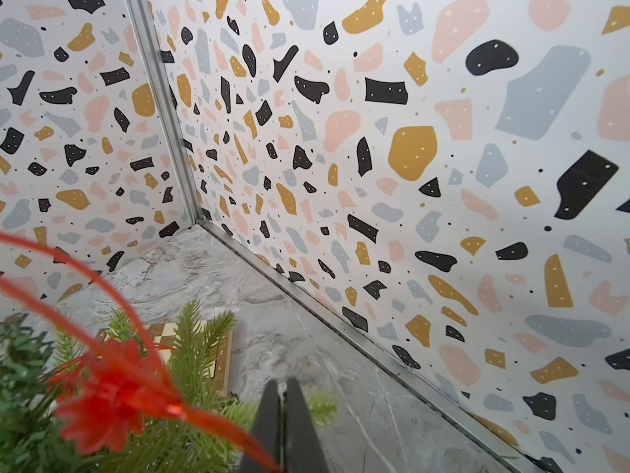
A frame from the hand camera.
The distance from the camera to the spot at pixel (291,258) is 64.3 cm.
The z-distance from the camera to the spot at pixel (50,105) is 52.2 cm.
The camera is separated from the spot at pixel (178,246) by 73.6 cm.
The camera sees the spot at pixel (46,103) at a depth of 51.7 cm.
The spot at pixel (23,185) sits 53.6 cm from the camera.
